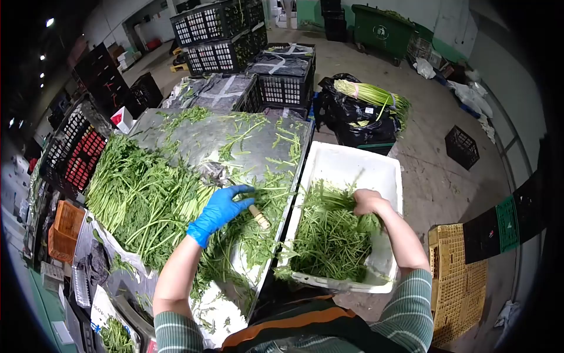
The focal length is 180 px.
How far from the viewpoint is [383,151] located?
1292 millimetres

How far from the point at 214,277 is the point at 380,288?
56.5 cm

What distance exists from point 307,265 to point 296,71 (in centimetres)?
119.6

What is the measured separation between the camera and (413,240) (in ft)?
0.898

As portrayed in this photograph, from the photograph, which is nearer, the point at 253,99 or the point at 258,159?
the point at 258,159

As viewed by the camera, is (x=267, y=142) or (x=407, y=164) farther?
(x=407, y=164)

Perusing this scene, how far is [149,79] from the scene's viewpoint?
1931mm

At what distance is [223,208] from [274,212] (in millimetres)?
240

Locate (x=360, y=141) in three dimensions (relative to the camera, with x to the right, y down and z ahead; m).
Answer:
(0.604, -0.274, 1.175)

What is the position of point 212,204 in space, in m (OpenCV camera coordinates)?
(-0.125, 0.049, 0.335)

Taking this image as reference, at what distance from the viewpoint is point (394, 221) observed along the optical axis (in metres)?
0.323

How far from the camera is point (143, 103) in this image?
6.916 ft

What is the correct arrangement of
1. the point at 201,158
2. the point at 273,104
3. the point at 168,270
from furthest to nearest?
1. the point at 273,104
2. the point at 201,158
3. the point at 168,270

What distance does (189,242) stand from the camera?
28.6 cm

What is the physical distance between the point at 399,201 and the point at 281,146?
546 mm

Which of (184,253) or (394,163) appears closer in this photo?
(184,253)

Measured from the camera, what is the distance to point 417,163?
147.9 centimetres

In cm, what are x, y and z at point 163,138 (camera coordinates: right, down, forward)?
(-58.2, -21.4, 77.7)

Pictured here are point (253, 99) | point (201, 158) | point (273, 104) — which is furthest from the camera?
point (273, 104)

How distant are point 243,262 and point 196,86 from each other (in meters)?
1.227

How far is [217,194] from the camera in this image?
35.3 cm

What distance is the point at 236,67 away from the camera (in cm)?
114.2

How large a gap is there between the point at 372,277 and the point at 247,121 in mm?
885
